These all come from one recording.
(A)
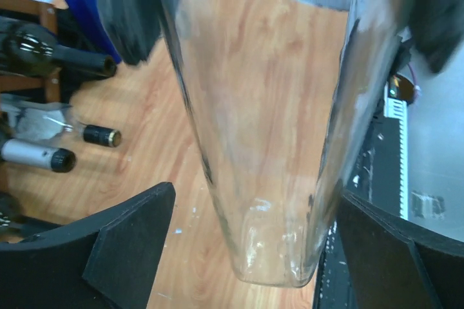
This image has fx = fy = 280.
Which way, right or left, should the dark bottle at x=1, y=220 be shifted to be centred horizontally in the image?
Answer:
right
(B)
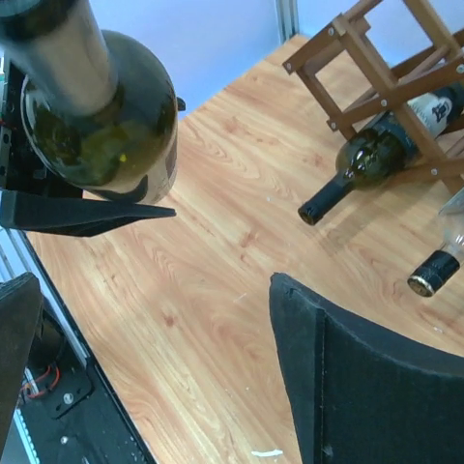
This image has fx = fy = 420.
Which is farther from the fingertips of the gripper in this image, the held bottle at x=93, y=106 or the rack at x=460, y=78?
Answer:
rack
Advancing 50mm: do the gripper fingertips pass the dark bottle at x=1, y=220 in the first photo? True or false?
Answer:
False.
